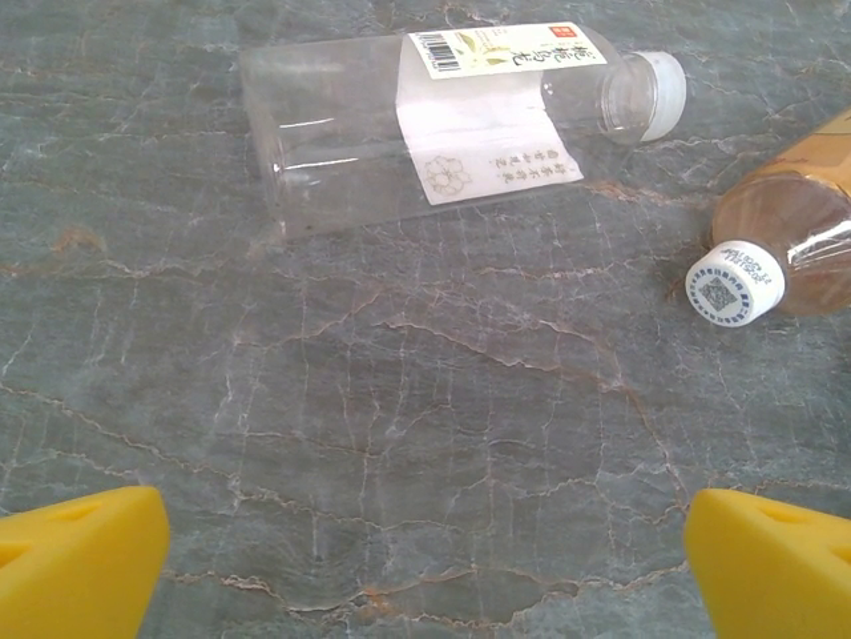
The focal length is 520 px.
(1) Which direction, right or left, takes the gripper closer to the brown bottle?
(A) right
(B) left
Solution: A
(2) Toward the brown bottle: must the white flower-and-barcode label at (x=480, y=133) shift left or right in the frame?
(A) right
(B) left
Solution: A
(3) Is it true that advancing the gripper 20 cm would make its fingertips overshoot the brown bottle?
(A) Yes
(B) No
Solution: A
